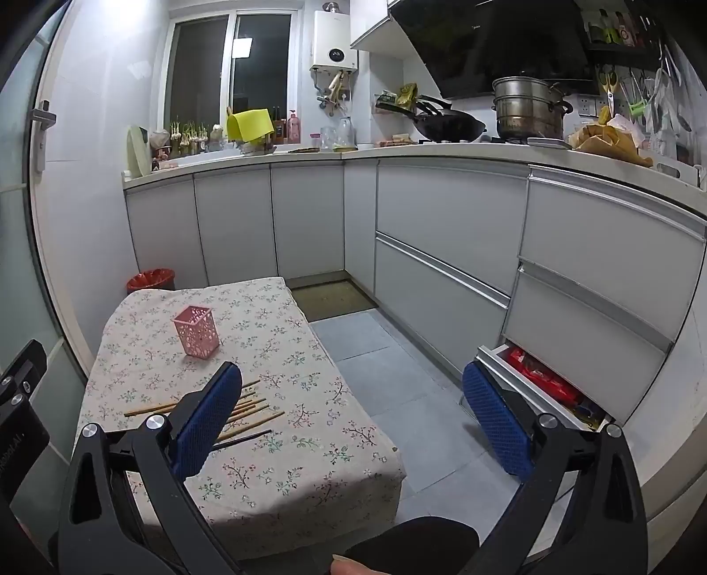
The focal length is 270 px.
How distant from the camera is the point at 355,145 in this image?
5.794ft

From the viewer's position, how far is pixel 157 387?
45.1cm

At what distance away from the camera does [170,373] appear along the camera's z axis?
498 mm

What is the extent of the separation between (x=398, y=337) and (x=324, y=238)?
0.718 meters

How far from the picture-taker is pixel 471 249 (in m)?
0.719

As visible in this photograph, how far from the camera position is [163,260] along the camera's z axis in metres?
1.191

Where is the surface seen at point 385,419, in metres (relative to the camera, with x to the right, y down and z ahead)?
(0.096, 0.411, 0.786)

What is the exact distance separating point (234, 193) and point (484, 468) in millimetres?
1539

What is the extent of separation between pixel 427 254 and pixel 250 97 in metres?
1.807

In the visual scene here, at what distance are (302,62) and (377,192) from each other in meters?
1.418

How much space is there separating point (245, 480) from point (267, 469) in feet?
0.129

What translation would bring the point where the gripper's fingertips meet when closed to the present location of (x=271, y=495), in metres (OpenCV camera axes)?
(-0.116, 0.247, 0.154)

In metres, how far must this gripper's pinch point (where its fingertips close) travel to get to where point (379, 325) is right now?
1.162

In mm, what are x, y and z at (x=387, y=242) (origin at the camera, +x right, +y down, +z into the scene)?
(141, -200, 1152)

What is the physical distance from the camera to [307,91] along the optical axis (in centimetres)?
159.6

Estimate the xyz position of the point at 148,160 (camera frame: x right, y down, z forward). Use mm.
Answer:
(-1273, -792, 1178)

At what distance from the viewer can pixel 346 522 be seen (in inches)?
13.50

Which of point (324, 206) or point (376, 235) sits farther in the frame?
point (324, 206)

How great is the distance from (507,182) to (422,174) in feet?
1.171

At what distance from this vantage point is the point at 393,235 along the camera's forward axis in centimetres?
109.1

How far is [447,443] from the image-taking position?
0.682 metres

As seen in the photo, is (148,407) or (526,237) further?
(526,237)

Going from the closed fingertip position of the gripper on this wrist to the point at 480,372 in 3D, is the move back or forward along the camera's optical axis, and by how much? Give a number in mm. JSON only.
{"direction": "back", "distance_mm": 31}

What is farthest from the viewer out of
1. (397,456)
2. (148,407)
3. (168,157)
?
(168,157)

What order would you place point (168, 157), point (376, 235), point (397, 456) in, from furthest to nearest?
point (168, 157), point (376, 235), point (397, 456)

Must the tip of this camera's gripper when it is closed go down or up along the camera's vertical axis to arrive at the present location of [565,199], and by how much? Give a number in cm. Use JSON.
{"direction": "up", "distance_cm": 21.7}

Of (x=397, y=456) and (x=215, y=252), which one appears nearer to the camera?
(x=397, y=456)
